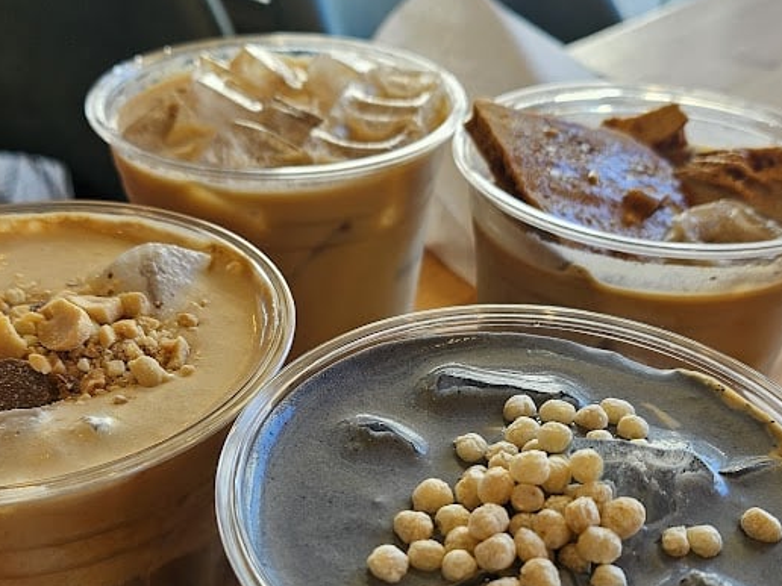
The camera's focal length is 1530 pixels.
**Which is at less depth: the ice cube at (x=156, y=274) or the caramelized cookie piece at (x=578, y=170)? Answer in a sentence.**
When the ice cube at (x=156, y=274) and the caramelized cookie piece at (x=578, y=170) are compared by distance to the camera, the closer is the ice cube.

